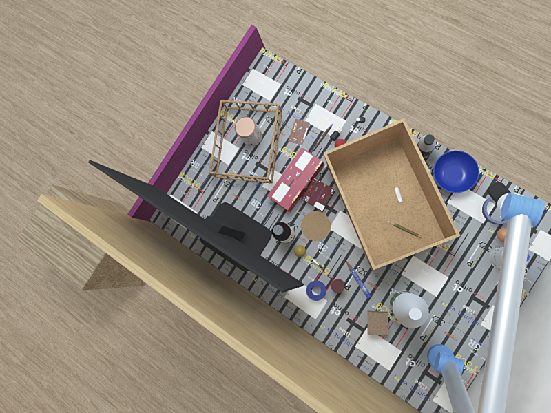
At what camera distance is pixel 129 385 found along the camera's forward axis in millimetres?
2422

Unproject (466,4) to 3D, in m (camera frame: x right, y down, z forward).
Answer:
(1.037, -1.097, 2.369)

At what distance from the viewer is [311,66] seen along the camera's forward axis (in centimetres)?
248.4

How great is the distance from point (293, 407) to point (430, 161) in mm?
1491

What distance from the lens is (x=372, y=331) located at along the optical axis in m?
1.360

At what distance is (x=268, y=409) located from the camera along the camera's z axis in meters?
2.264

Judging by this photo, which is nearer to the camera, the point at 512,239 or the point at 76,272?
the point at 512,239

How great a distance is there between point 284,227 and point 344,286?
0.890 feet

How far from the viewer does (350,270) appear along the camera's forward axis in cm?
142.3

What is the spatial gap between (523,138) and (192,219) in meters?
1.836

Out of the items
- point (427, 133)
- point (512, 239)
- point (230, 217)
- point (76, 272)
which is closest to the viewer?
point (512, 239)

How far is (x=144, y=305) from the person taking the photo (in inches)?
97.21

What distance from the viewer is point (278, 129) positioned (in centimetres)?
154.1

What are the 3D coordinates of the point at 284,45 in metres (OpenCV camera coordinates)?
(0.050, -0.938, 2.534)

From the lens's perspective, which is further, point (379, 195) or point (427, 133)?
point (427, 133)

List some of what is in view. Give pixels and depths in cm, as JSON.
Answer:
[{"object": "can", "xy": [248, 131], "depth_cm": 145.3}, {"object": "coaster", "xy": [315, 226], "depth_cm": 147.3}, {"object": "card", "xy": [299, 131], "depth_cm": 153.4}, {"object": "cylinder", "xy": [337, 286], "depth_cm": 139.5}]

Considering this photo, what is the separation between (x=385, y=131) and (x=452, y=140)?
1.122 metres

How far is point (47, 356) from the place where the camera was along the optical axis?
8.323ft
